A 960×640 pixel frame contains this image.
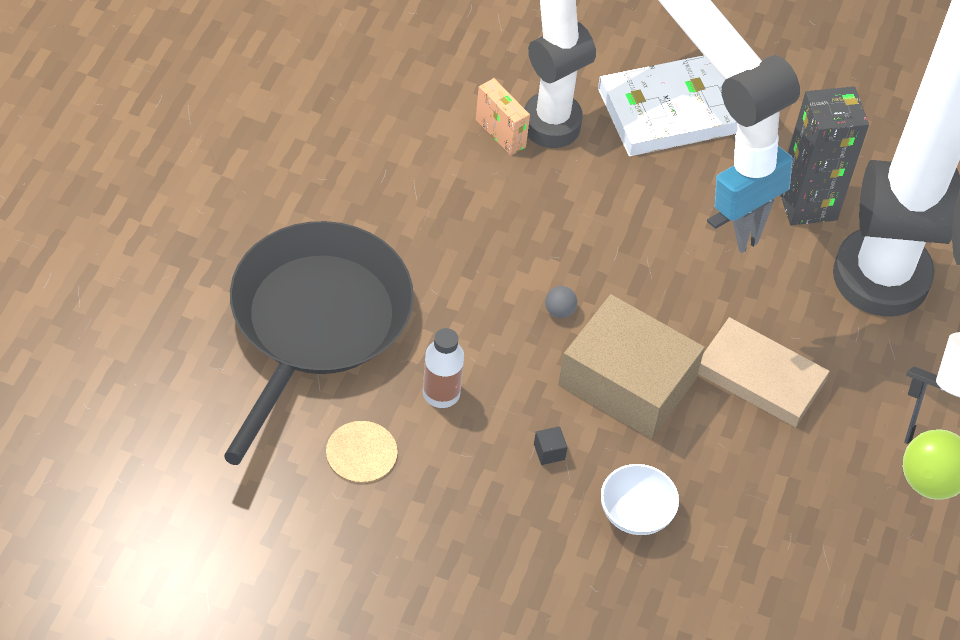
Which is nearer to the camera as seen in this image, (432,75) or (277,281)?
(277,281)

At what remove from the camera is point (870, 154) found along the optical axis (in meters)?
3.007

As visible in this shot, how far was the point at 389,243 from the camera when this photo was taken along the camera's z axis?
2.861m

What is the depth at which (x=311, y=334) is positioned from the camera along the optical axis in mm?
2761

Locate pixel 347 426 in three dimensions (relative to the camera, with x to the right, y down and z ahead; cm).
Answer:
(-16.9, 13.6, 268.4)

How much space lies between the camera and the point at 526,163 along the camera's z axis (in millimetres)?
2957

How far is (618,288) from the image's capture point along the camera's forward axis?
2.842m

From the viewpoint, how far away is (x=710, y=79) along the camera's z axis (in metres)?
3.033

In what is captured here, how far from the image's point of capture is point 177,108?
117.06 inches

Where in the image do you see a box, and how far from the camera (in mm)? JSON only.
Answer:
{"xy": [762, 371], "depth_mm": 2747}

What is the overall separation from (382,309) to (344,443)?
215 millimetres

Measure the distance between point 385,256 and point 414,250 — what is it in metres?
0.063

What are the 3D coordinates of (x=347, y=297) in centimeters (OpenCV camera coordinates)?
(-17.6, -3.0, 279.9)

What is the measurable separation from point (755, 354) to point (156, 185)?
0.848 meters

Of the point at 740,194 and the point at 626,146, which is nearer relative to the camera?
the point at 740,194

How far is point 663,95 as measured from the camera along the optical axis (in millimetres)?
3010

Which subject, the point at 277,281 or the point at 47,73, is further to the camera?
the point at 47,73

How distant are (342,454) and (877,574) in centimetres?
68.5
